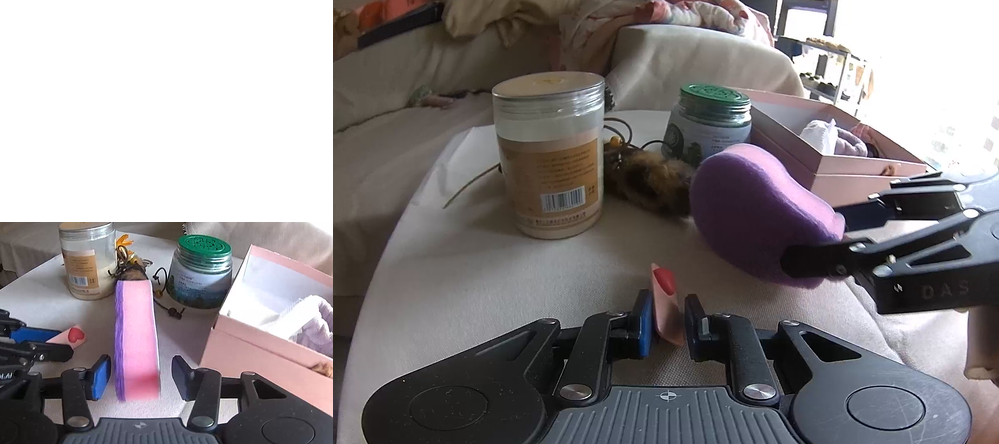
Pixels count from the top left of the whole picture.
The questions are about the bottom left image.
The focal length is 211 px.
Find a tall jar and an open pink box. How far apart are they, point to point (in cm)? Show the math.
Tall jar: pixel (88, 260), depth ≈ 24.5 cm
Open pink box: pixel (262, 345), depth ≈ 14.5 cm
Difference in the image plane ≈ 18.2 cm
Depth difference = 24.5 − 14.5 = 10.0 cm
Distance = √(difference in the image plane² + depth difference²) = √(18.2² + 10.0²) = 20.8 cm
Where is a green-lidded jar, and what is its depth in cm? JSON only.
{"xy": [202, 273], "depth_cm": 22.0}
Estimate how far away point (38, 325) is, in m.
0.24
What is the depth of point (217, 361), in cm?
17.9
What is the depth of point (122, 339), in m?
0.13
